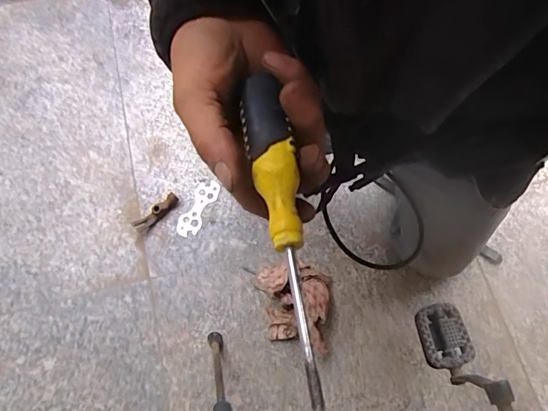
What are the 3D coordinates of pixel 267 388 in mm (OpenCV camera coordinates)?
(-11, 321, 730)

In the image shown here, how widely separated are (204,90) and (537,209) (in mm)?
838

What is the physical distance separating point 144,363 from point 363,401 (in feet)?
1.285

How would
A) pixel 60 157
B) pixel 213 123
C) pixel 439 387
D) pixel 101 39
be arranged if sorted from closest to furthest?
1. pixel 213 123
2. pixel 439 387
3. pixel 60 157
4. pixel 101 39

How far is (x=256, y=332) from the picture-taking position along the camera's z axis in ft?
2.507

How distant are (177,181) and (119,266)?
0.205m

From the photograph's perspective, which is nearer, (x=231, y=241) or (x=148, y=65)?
(x=231, y=241)

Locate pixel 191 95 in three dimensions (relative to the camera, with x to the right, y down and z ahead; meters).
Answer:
(-0.044, -0.058, 0.221)

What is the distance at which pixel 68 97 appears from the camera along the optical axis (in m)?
0.942

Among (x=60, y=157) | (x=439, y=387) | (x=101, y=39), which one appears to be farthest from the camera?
(x=101, y=39)

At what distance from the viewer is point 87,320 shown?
0.769 metres

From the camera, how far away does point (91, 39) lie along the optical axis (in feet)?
3.235

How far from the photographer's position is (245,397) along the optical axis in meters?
0.726

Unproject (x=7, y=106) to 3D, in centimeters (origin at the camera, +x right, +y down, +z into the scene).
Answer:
(-59.4, -22.1, 93.0)

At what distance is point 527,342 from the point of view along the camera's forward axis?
0.756 m

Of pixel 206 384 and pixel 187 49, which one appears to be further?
pixel 206 384

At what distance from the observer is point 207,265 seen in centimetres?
80.6

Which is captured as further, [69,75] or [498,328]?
[69,75]

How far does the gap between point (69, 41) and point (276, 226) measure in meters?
1.001

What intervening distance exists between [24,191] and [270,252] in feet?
1.727

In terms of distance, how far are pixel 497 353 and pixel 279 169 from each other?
2.373ft

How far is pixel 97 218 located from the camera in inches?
33.17

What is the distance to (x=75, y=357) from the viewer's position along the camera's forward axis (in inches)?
29.44
